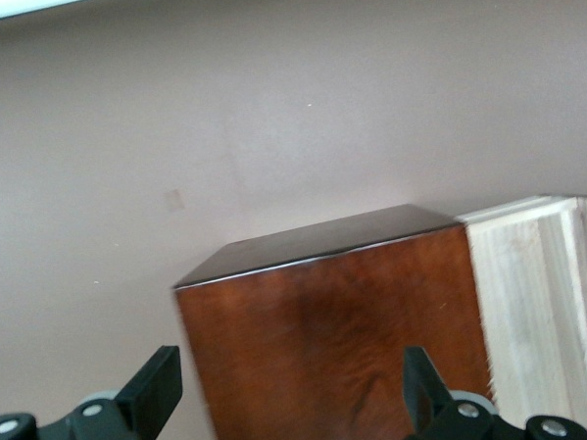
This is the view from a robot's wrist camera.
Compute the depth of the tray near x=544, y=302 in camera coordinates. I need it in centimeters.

40.9 centimeters

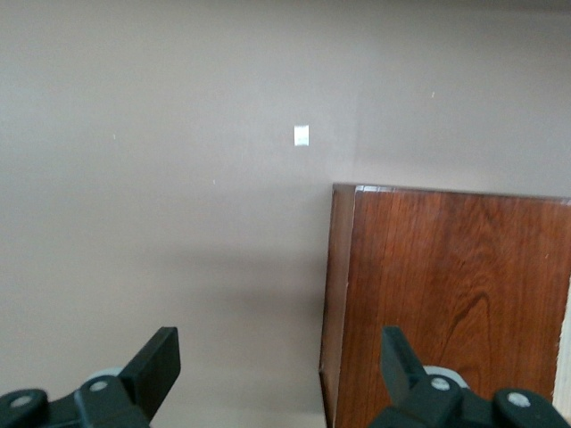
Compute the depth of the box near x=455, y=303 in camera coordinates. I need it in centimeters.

39.4 centimeters

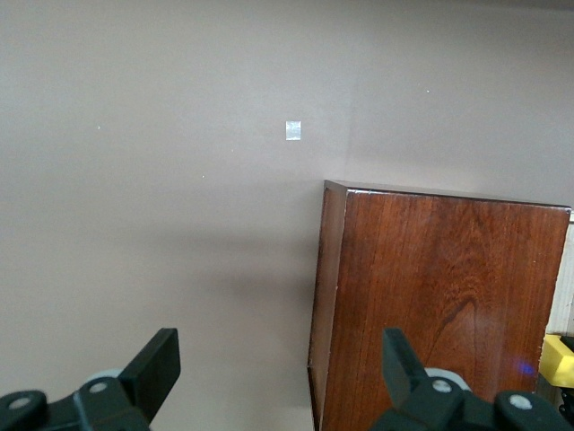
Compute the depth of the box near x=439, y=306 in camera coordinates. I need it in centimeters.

39.8 centimeters

